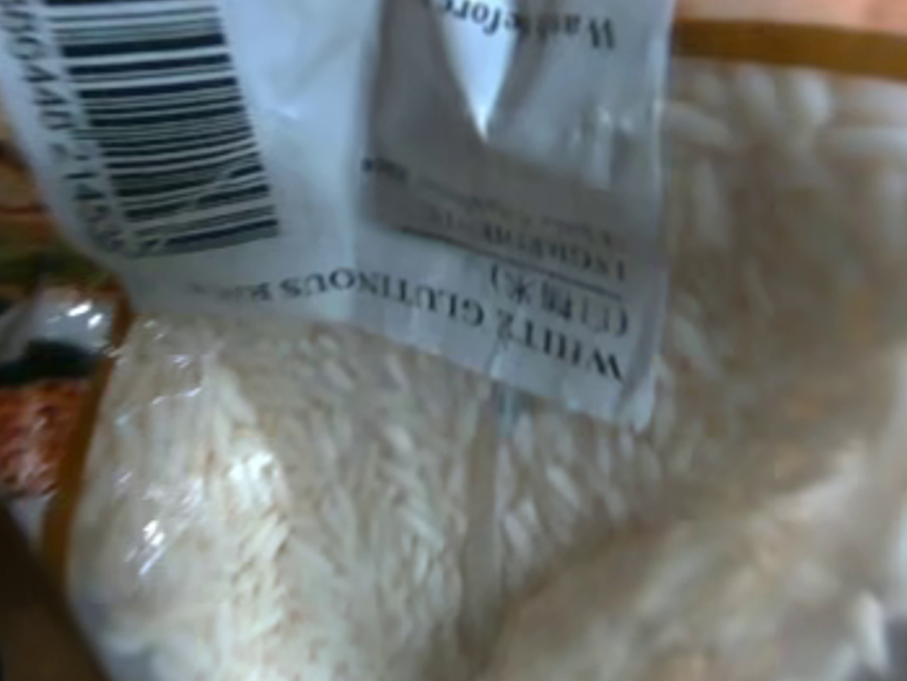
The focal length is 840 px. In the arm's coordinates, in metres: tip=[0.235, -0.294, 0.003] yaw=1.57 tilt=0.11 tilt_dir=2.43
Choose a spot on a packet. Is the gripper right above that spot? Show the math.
Packet: at (447, 573)
Where the gripper would land: (433, 629)
Error right in the picture: about 0.001 m
Error up in the picture: about 0.015 m
Picture right, in the arm's axes = (cos(yaw), sin(yaw)) = (cos(1.57), sin(1.57)) = (0.001, 1.000)
Picture up, in the arm's axes = (-sin(yaw), cos(yaw)) = (-1.000, 0.001)
Move = error right * picture right + error up * picture up = 0.001 * (0.001, 1.000) + 0.015 * (-1.000, 0.001) = (-0.015, 0.001) m
Goal = tip + move = (0.235, -0.294) + (-0.015, 0.001) = (0.220, -0.293) m
Distance to move = sqrt((-0.015)^2 + 0.001^2) = 0.015 m
Lined up (within 0.02 m)? 0.015 < 0.02, so yes
